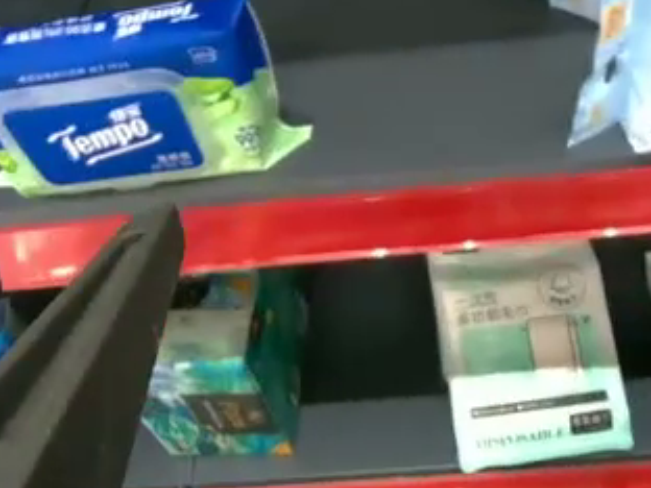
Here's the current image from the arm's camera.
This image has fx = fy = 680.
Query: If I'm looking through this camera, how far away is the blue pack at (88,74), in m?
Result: I'd estimate 0.365 metres.
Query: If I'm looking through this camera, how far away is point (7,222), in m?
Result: I'd estimate 0.427 metres.
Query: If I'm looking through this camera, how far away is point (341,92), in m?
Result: I'd estimate 0.463 metres.
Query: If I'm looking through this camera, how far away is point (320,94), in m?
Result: I'd estimate 0.465 metres.
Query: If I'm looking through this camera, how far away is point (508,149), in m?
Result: I'd estimate 0.399 metres.
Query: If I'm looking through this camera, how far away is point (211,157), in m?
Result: I'd estimate 0.407 metres.
